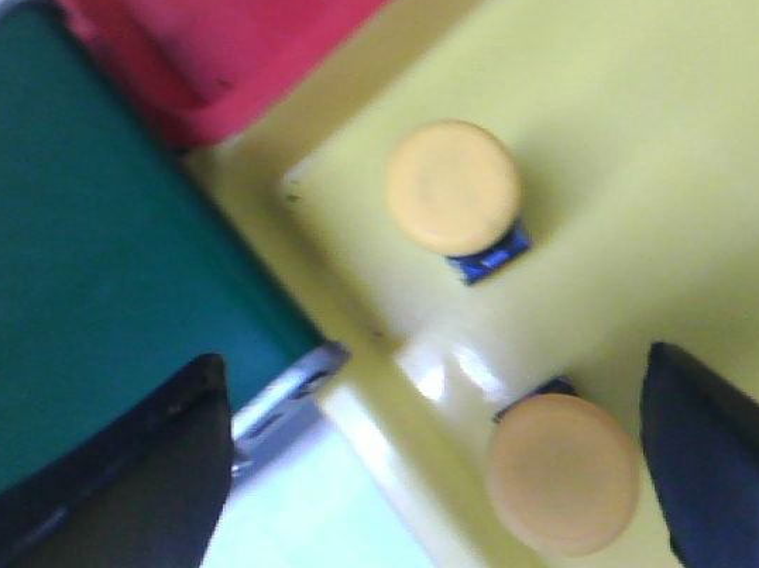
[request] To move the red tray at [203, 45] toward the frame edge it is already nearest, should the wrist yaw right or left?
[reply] right
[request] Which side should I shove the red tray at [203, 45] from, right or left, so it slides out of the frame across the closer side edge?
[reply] right
